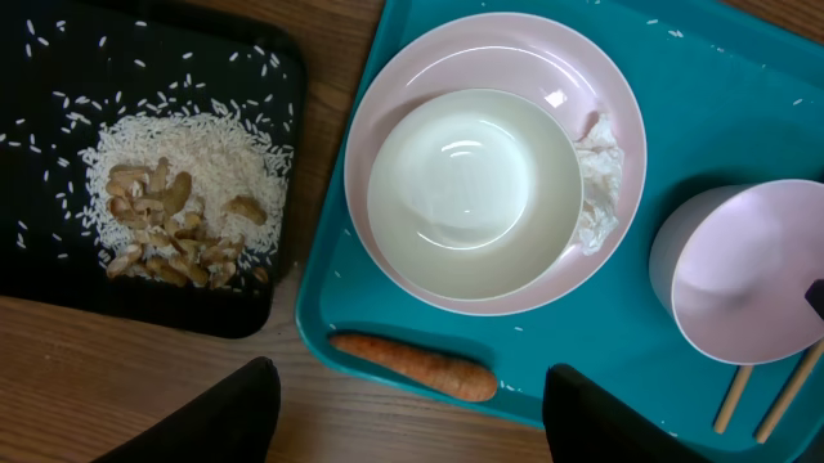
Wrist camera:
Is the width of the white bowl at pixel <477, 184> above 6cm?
Yes.
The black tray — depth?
Approximately 25.4cm.
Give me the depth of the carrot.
Approximately 29.2cm.
